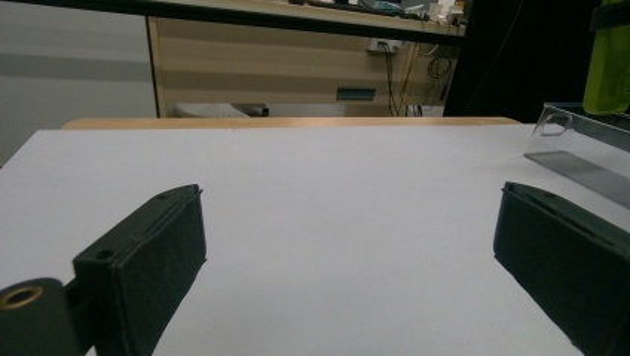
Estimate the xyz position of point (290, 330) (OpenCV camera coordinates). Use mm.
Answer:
(-13, 80, 169)

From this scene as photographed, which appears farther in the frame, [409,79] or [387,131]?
[409,79]

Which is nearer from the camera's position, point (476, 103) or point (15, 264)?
point (15, 264)

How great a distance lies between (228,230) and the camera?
0.767 feet

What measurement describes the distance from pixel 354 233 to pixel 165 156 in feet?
0.67

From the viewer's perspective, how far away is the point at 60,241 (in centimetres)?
20.4

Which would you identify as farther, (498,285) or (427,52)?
(427,52)

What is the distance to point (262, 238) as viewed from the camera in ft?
0.76

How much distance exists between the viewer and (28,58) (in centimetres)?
109.2

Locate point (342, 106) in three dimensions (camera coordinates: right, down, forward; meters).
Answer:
(0.134, -0.362, 1.625)

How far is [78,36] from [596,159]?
56.89 inches

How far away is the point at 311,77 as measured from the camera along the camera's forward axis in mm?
1499

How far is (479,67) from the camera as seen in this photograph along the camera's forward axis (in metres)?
1.42

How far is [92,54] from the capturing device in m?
1.15

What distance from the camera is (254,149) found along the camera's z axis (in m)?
0.36

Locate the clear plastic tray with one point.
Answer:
(586, 149)

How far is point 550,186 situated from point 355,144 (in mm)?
228

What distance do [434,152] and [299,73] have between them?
1168 mm
